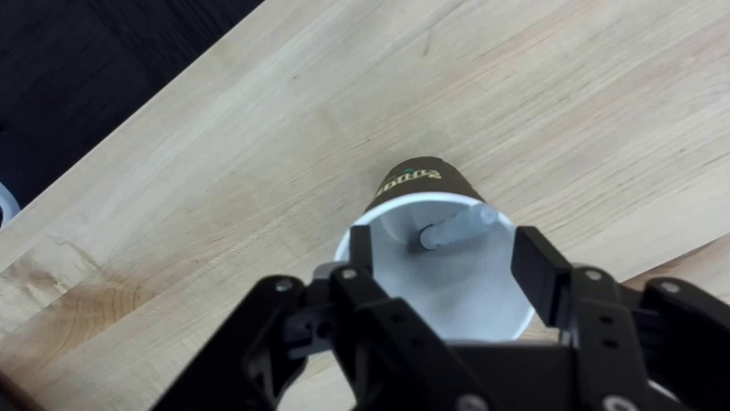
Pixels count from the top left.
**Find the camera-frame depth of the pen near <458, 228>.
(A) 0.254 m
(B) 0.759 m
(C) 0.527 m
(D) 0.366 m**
(A)

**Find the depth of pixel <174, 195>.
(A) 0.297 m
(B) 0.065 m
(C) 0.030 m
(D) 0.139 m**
(A)

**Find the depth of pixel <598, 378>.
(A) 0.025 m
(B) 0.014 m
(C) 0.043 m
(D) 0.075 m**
(D)

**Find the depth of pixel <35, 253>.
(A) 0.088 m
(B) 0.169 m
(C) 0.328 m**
(C)

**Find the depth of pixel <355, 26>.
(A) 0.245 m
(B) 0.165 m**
(A)

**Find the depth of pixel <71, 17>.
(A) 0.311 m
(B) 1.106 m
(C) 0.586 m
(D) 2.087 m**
(B)

